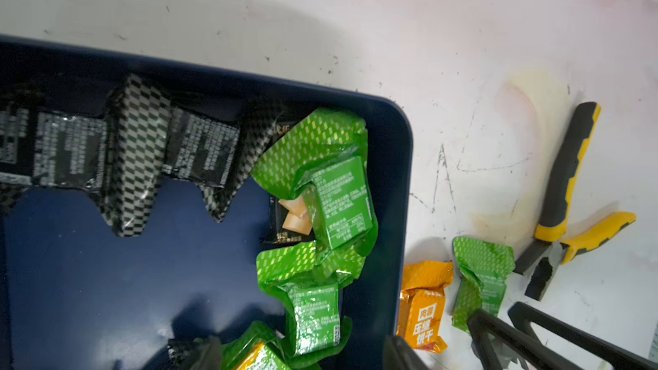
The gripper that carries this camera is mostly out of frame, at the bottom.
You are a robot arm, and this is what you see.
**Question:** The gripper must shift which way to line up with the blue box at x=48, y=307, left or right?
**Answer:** left

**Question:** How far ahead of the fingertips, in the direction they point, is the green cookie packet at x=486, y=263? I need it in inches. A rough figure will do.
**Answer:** 5

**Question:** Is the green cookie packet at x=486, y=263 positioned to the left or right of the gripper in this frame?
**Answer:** right

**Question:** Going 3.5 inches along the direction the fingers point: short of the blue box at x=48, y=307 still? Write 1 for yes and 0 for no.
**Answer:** 0

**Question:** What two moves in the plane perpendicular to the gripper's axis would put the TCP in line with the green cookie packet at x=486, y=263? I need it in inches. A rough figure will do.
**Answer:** right 6, then down 3

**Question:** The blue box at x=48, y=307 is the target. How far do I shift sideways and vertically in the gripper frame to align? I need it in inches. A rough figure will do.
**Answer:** left 5, then down 1

